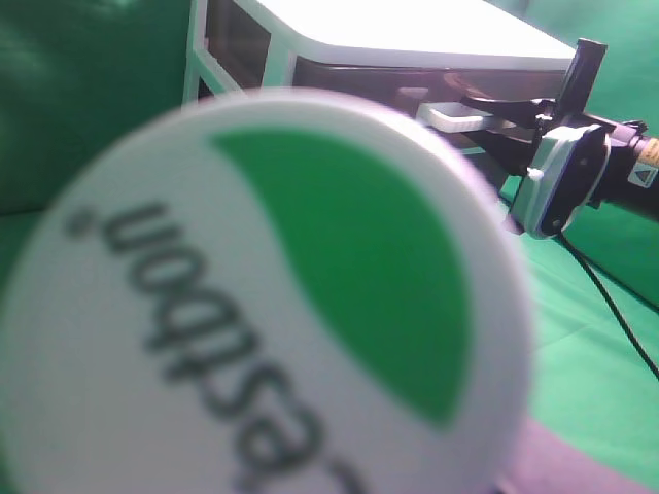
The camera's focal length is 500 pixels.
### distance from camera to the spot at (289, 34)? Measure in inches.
The camera is 14.1in from the spot at (289, 34).

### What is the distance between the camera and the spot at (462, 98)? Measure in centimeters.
The spot at (462, 98) sits about 45.8cm away.

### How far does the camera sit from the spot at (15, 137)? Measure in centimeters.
51.4cm, roughly.

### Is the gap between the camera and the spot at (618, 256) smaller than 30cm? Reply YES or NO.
NO

